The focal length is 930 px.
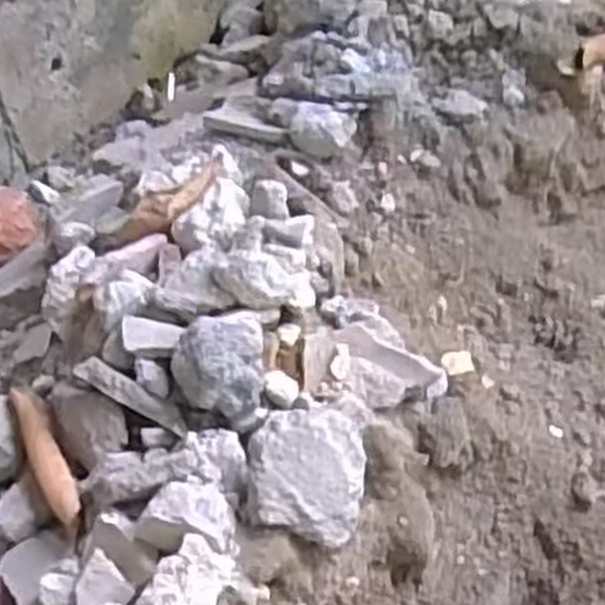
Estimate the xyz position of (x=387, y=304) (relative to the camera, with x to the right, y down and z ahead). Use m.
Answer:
(0.055, 0.002, 0.608)

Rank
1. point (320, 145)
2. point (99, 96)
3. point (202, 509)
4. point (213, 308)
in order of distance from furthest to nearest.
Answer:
point (99, 96) > point (320, 145) > point (213, 308) > point (202, 509)

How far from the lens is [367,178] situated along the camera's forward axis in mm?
644

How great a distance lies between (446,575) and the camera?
562mm

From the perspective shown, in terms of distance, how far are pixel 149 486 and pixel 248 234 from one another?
17.0 centimetres

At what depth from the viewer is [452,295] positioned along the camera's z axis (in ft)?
2.132

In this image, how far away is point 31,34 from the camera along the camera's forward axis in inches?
30.66

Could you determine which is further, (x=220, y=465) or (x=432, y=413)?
(x=432, y=413)

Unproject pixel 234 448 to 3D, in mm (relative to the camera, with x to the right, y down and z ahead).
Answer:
(-37, 80, 510)

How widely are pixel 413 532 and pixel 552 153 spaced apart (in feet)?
0.981

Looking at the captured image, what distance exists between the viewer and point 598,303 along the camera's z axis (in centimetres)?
67.6

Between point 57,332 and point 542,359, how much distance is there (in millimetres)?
323

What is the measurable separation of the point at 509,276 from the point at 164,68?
0.431 metres

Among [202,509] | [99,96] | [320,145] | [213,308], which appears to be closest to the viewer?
[202,509]

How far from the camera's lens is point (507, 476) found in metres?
0.581

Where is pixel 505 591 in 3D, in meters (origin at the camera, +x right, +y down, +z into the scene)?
(0.124, 0.176, 0.570)

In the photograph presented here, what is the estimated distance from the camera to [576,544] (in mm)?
572

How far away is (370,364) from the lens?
0.539m

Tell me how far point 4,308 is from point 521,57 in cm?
41.6

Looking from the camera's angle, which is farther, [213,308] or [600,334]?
[600,334]

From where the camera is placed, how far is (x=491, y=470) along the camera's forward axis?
58.0cm

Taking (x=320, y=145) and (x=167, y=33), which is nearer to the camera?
(x=320, y=145)

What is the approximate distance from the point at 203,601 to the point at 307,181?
28.4 cm
